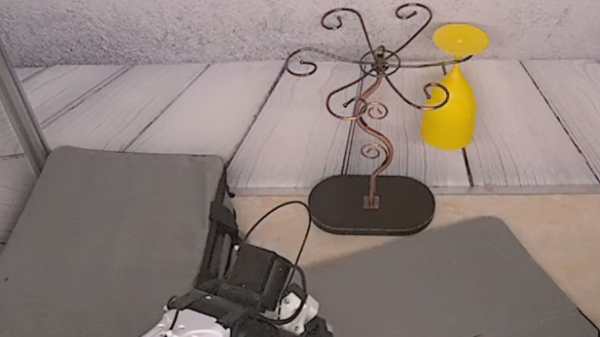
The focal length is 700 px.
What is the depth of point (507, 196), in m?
1.25
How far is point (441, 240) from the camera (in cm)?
114.9
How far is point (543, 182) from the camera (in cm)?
126.9
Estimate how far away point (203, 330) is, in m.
0.63
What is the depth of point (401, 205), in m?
1.20
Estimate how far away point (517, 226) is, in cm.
119.1
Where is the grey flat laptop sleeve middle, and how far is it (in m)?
(80, 268), 1.027 m
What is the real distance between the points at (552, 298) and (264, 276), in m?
0.51
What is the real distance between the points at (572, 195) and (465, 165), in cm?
19.7
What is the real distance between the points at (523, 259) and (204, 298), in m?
0.60
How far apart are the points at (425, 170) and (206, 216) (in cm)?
39.8
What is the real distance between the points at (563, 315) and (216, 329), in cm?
58.6
